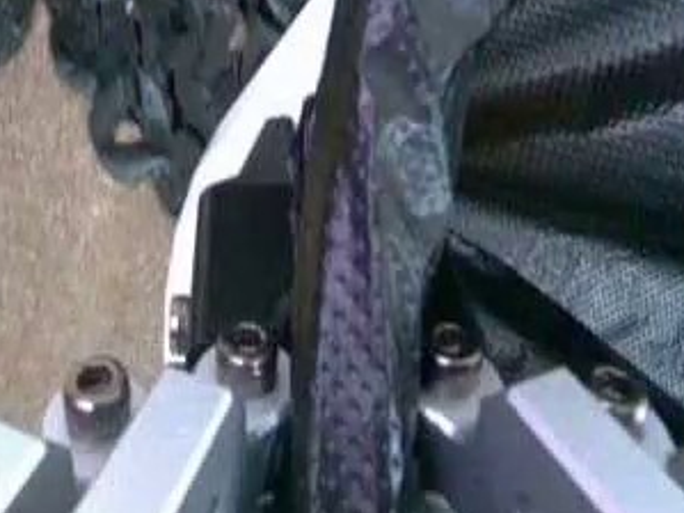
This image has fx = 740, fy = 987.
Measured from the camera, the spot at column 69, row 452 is 8.3 cm away.
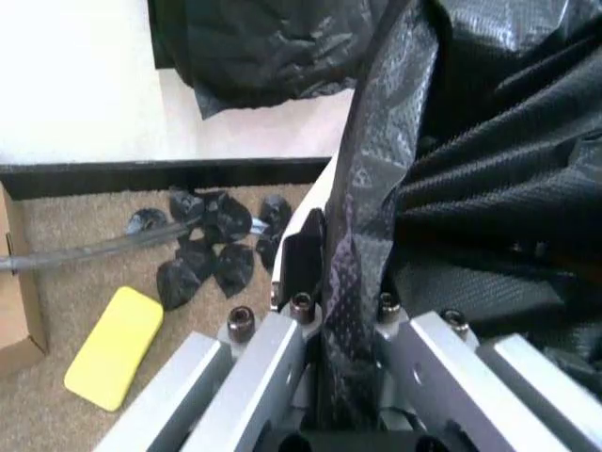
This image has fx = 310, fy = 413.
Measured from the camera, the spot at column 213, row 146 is 52.5 cm away.
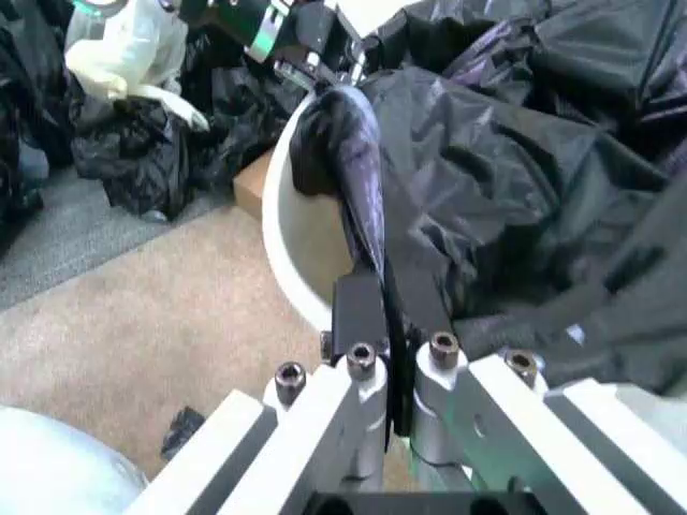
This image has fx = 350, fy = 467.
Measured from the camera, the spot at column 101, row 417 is 53.5 cm away.
